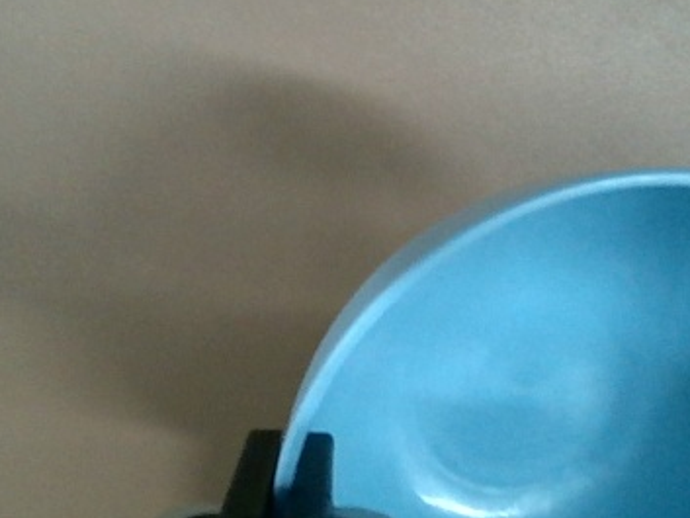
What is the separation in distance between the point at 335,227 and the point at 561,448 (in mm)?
108

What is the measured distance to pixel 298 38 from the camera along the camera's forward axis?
9.61 inches

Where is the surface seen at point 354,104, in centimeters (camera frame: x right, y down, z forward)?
(0.3, -5.2, 25.3)

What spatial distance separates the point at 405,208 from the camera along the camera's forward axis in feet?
0.88

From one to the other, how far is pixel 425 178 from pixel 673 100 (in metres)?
0.09

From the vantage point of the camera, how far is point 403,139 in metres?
0.26

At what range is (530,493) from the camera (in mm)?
203

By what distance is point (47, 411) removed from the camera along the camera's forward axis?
279 mm

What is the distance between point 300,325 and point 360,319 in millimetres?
145

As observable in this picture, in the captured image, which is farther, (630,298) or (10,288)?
(10,288)

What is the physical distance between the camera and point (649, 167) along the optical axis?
27.1cm

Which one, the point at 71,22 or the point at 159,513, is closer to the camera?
the point at 71,22

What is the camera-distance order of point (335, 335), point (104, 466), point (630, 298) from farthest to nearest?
point (104, 466)
point (630, 298)
point (335, 335)

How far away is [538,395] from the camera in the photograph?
0.20 m

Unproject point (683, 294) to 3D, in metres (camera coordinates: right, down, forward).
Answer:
(0.078, 0.008, 0.177)

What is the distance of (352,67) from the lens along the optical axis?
0.816ft

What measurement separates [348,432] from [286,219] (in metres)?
0.10

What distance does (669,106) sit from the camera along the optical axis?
264mm

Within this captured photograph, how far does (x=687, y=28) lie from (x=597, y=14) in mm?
33

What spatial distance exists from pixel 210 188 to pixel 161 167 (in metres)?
0.02

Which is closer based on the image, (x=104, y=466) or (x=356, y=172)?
(x=356, y=172)

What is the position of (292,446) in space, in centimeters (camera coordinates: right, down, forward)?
(-1.0, 3.4, 13.9)

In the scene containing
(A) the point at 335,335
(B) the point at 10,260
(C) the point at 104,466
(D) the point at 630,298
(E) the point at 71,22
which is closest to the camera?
(A) the point at 335,335
